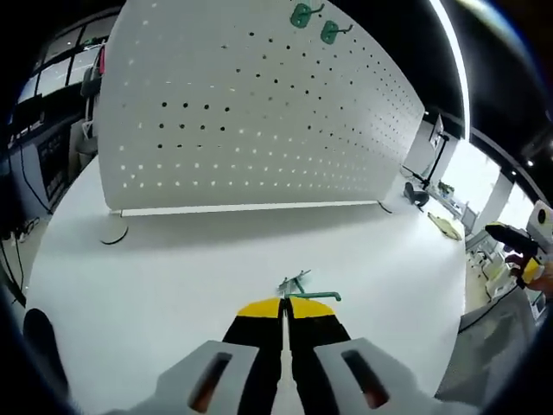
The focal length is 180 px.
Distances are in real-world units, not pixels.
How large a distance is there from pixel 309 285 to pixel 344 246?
0.12 meters

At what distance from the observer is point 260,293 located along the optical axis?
18.3 cm

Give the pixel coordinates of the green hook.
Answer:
[321,295]

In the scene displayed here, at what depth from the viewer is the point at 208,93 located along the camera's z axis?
16.5 cm

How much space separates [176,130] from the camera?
17.3 cm

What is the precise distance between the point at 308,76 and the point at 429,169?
219.8cm

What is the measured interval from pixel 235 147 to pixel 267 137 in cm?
4.7

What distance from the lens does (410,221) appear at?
530 mm

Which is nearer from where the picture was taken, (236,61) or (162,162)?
(236,61)

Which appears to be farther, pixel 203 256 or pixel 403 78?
pixel 403 78

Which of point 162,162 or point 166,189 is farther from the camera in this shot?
point 166,189

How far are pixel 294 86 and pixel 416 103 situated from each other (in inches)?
16.20

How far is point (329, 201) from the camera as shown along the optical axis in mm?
405

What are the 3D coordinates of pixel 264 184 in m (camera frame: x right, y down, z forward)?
(-0.026, -0.044, 0.290)

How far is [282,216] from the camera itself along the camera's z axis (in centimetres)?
31.8

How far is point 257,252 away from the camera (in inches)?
9.12

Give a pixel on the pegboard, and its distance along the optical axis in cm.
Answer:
(259, 112), 21.0 cm

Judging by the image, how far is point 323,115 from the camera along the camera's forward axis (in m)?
0.26

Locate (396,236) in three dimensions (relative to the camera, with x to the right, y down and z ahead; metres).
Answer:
(0.293, 0.062, 0.397)
